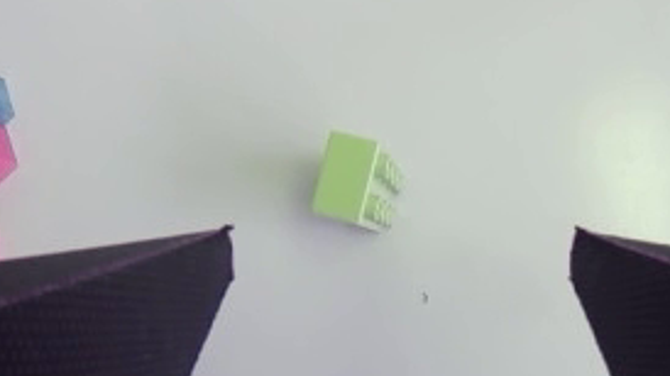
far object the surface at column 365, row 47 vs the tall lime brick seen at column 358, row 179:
The surface at column 365, row 47.
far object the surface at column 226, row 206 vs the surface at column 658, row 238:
The surface at column 226, row 206.
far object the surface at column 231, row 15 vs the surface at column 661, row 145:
The surface at column 231, row 15.
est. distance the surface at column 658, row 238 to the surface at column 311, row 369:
6.9 inches.
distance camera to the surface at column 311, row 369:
10.2 inches.
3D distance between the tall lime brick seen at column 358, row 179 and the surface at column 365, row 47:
3.9 inches.
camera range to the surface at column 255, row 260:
10.7 inches.
